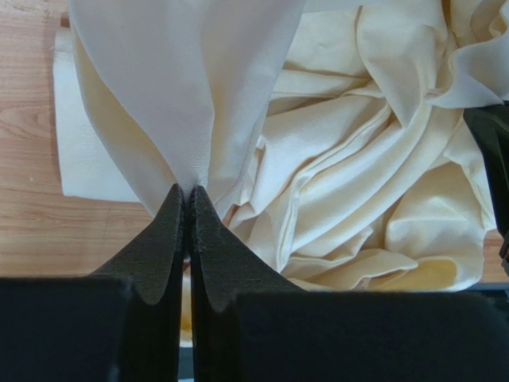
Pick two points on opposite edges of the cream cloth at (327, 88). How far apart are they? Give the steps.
Actual span ≈ 24.4 cm
Opposite edges: (55, 66), (496, 103)
Span in pixels = √((496 − 55)² + (103 − 66)²) = 443 px
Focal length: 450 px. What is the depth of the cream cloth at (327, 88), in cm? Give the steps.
Distance from the camera = focal length × actual span ÷ span in pixels = 450 × 24.4 ÷ 443 = 24.8 cm
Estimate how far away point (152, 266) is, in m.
0.08
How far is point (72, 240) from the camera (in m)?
0.34
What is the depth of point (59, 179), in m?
0.31
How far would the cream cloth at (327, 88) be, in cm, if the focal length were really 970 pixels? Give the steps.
Distance from the camera = focal length × actual span ÷ span in pixels = 970 × 24.4 ÷ 443 = 53.4 cm
